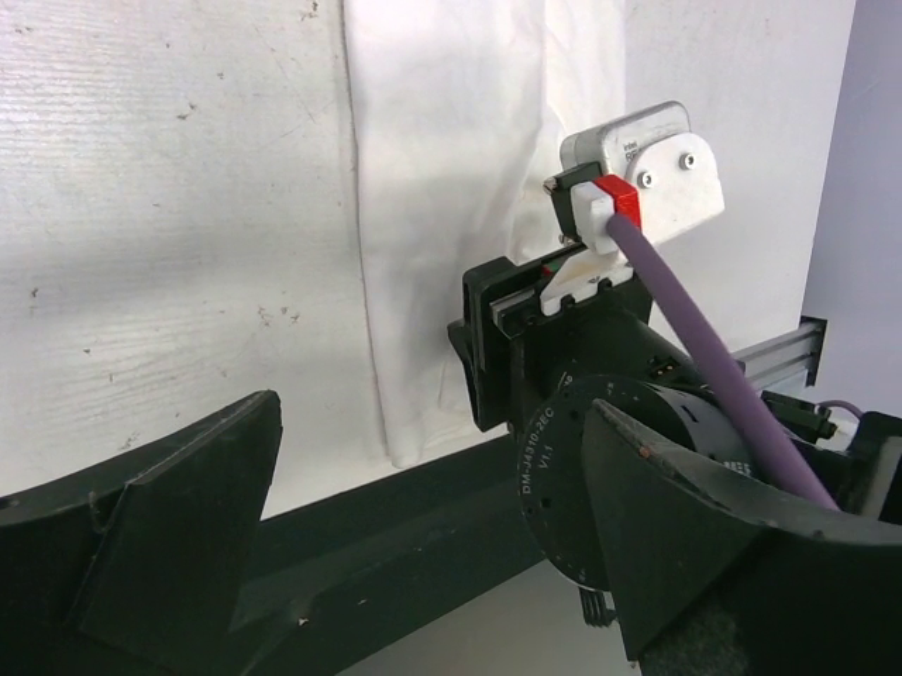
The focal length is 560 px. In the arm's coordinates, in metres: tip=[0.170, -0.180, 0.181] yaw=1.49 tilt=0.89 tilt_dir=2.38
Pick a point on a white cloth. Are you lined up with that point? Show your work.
White cloth: at (471, 90)
Where the gripper would land if lowered vertically: (238, 315)
Gap right in the picture: about 0.143 m
Gap up in the picture: about 0.121 m
Picture right, in the arm's axes = (cos(yaw), sin(yaw)) = (cos(1.49), sin(1.49)) = (0.081, 0.997)
Picture up, in the arm's axes = (-sin(yaw), cos(yaw)) = (-0.997, 0.081)
Move = gap right * picture right + gap up * picture up = 0.143 * (0.081, 0.997) + 0.121 * (-0.997, 0.081) = (-0.109, 0.152) m
New position = tip + move = (0.170, -0.180) + (-0.109, 0.152) = (0.061, -0.028) m
Length of the move = sqrt((-0.109)^2 + 0.152^2) = 0.187 m
Lined up (within 0.02 m)? 0.187 >= 0.02, so no
